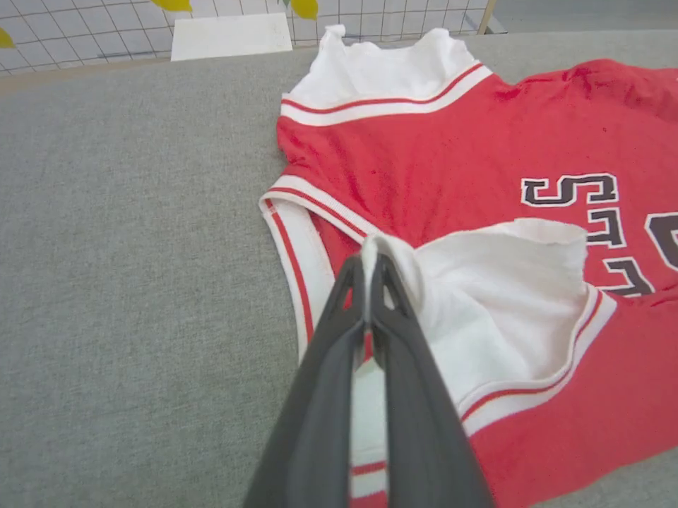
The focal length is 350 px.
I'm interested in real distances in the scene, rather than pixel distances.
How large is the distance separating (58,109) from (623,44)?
510 mm

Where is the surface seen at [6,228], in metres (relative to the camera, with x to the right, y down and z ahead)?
(-0.200, -0.015, 0.207)

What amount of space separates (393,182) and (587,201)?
0.402 feet

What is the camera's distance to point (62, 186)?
21.9 cm

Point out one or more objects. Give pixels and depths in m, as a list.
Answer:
- garment (539,126): 0.233 m
- white sleeve (504,296): 0.150 m
- netted wall (46,28): 0.636 m

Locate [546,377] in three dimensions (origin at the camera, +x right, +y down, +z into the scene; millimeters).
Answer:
(90, 53, 145)

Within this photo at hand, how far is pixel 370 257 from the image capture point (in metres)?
0.099

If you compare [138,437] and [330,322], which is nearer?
[330,322]

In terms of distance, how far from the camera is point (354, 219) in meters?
0.194

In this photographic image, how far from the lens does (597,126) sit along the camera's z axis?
238 mm

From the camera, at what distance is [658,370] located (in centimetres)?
16.0

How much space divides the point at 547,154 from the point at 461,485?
9.23 inches

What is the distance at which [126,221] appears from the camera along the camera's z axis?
204mm

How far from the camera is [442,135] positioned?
0.225m

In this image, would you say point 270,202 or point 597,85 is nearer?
point 270,202

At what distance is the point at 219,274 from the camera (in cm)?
18.6

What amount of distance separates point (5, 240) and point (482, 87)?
32.5cm

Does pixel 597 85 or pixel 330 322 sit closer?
pixel 330 322
